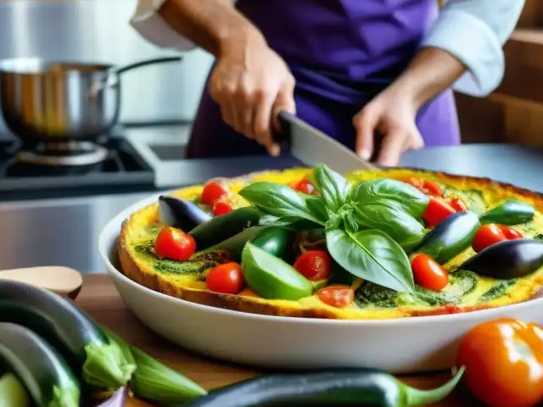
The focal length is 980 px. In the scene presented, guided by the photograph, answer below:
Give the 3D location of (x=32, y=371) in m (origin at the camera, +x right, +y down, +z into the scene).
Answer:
(-0.16, 0.11, 0.65)

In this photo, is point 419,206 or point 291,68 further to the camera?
point 291,68

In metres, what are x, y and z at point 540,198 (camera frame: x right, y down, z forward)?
(0.28, 0.00, 1.02)

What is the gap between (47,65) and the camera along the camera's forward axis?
2.08 meters

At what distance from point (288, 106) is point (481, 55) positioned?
1.43 ft

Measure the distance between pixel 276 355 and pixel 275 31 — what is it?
38.7 inches

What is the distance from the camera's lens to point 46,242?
1.51 metres

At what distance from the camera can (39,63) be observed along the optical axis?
2.07 meters

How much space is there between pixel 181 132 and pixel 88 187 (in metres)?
0.80

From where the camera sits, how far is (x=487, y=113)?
246 centimetres

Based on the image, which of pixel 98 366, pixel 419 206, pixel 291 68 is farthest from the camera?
pixel 291 68

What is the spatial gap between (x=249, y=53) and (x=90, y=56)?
3.77ft

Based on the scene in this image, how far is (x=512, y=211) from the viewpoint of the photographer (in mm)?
928

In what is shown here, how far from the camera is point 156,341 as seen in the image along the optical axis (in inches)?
32.6

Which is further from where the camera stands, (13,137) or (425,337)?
(13,137)

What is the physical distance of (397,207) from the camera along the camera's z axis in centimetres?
84

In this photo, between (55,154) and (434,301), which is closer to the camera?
(434,301)

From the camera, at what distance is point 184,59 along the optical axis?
2511mm

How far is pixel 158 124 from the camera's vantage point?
2515mm

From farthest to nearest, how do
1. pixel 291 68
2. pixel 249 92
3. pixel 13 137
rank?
pixel 13 137 → pixel 291 68 → pixel 249 92

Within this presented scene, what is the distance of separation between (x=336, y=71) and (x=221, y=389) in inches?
41.1

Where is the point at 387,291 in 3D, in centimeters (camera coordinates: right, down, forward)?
(9, 7, 76)

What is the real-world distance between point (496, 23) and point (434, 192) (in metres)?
0.78
